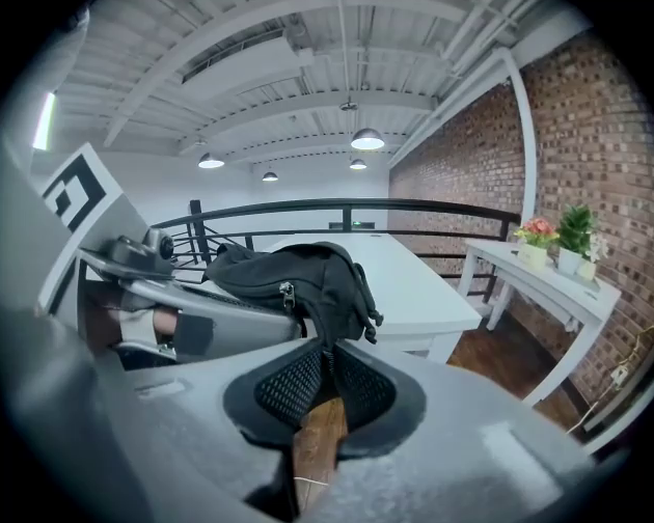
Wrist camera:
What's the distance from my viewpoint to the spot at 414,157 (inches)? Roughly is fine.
Measured from the camera, the spot at 414,157 is 124 inches away.

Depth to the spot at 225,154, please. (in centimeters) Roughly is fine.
The spot at 225,154 appears at a camera distance of 406 centimeters.

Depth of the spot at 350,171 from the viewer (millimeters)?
From the viewpoint of this photo, the spot at 350,171 is 5517 millimeters away.

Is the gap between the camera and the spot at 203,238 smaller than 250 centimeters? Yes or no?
yes

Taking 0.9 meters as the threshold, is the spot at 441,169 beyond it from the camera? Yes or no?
yes

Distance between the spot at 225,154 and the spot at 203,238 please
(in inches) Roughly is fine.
A string stretched from the spot at 225,154 to the spot at 203,238 would measure 187 inches.

